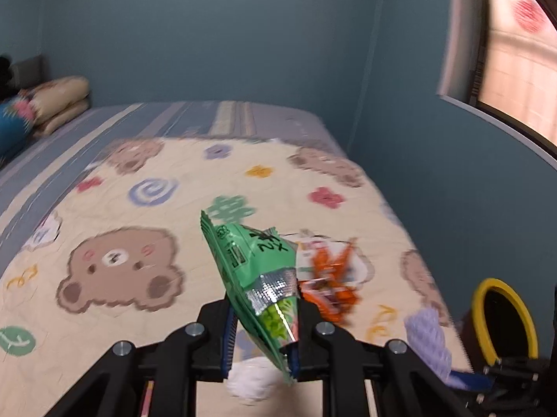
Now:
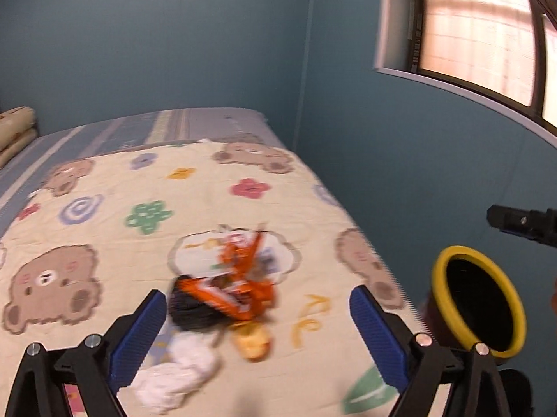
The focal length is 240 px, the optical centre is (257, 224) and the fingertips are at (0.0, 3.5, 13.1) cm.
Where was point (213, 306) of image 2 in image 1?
[314, 307]
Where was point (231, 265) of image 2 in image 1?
[329, 271]
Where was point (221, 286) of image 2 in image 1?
[318, 290]
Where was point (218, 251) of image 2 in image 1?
[305, 255]
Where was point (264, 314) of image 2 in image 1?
[344, 318]
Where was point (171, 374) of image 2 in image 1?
[265, 368]
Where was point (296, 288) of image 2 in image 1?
[369, 297]
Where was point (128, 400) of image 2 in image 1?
[215, 391]
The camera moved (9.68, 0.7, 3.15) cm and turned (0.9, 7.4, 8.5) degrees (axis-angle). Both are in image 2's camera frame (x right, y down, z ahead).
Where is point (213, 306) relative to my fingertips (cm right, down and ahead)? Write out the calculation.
Same point in image 1: (314, 307)
Lens distortion: too large to triangulate
Depth ≈ 25.2 cm
Right of the camera ≈ -4.9 cm
Down from the camera ≈ 9.1 cm
Offset = (right, down, depth) − fingertips = (-4.9, 9.1, 25.2) − (0.0, 3.5, 13.1) = (-4.9, 5.6, 12.1) cm
Would closing now pinch that exact spot? no
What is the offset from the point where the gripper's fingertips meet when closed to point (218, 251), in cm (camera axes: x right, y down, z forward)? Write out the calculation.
Same point in image 1: (305, 255)
Lens distortion: small
Without the rotation = (305, 255) rotated by (-0.9, -7.4, -8.5) degrees = (278, 253)
Parallax in x = 278 − 218 = 60 px
Pixels from centre = 278 − 257 = 21 px
Depth = (focal length × move right − pixels from centre × move ahead) / parallax = (240 × 9.68 − 21 × 3.15) / 60 = (2323.2 − 66.15) / 60 = 2257.05 / 60 = 37.6 cm
Right of the camera = (x − centre x) × depth / focal length = (218 − 257) × 37.6 / 240 = -6.1 cm
Down from the camera = (y − centre y) × depth / focal length = (251 − 224) × 37.6 / 240 = 4.2 cm
Offset = (right, down, depth) − fingertips = (-6.1, 4.2, 37.6) − (0.0, 3.5, 13.1) = (-6.1, 0.7, 24.5) cm
Would closing now pinch that exact spot? no
